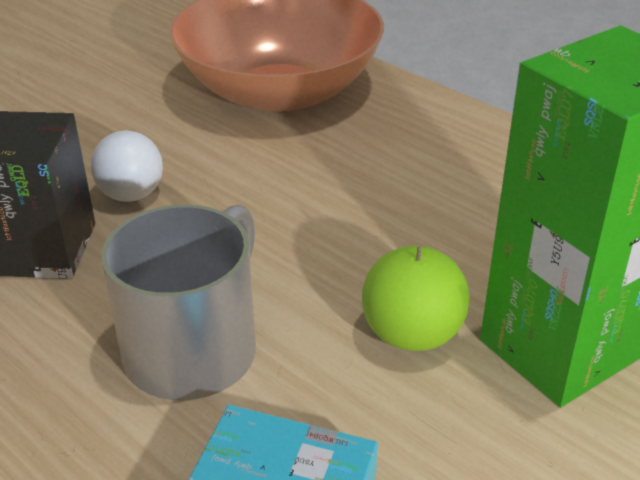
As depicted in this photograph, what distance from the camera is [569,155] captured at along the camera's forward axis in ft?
1.471

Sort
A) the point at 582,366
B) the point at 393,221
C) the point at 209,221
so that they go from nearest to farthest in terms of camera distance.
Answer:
the point at 582,366
the point at 209,221
the point at 393,221

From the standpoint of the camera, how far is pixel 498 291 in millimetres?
538

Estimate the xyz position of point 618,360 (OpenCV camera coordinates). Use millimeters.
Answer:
(177, 72, 542)

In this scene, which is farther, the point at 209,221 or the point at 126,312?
the point at 209,221

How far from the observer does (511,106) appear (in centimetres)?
254.5

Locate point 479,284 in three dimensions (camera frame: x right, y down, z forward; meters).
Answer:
(0.108, 0.030, 0.616)

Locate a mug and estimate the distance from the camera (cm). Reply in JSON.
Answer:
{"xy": [189, 324], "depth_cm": 50.0}

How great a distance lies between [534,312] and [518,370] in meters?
0.050

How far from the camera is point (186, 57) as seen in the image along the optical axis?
74.8 centimetres

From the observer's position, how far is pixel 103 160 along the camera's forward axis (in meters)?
0.659

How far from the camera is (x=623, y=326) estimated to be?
521 mm

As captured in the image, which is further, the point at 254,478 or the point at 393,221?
the point at 393,221

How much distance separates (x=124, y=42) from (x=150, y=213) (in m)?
0.412

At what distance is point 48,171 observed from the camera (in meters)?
0.567

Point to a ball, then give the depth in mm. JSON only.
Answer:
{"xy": [126, 166], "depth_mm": 657}

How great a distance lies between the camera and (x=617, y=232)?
45.9 centimetres

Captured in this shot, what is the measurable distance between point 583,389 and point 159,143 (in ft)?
1.312

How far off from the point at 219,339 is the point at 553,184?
0.662 feet
